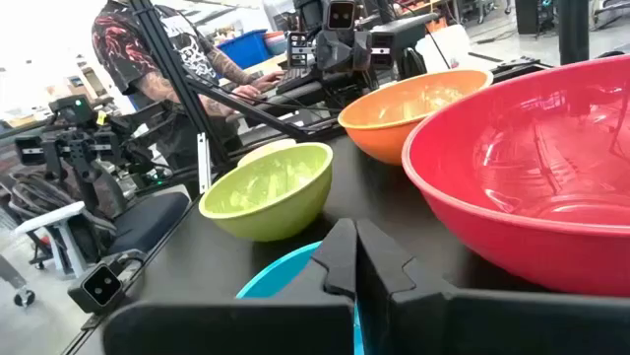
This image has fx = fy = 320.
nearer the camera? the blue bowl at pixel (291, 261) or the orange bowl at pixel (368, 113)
The blue bowl.
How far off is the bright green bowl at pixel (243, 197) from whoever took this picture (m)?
0.482 m.
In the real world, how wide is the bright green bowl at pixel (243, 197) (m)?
0.149 m.
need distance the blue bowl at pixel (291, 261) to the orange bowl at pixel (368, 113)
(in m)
0.349 m.
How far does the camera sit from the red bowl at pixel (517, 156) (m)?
0.308 m.
